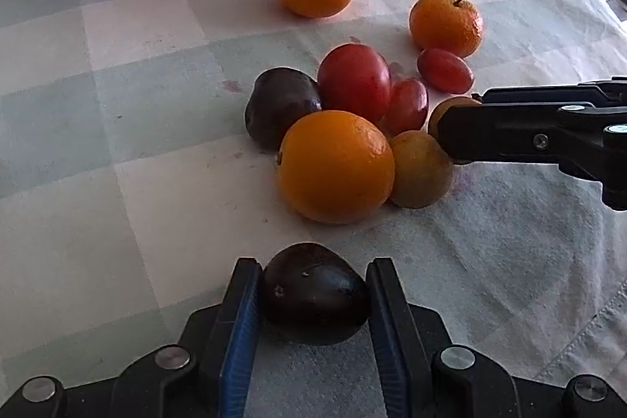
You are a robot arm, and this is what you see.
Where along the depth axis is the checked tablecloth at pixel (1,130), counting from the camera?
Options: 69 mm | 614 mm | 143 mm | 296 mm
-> 143 mm
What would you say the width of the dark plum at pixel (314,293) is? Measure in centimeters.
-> 2.9 cm
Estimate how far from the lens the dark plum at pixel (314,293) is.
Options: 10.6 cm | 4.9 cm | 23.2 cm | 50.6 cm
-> 10.6 cm
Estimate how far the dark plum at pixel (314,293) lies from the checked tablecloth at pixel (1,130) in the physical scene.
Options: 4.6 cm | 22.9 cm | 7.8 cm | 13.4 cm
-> 13.4 cm
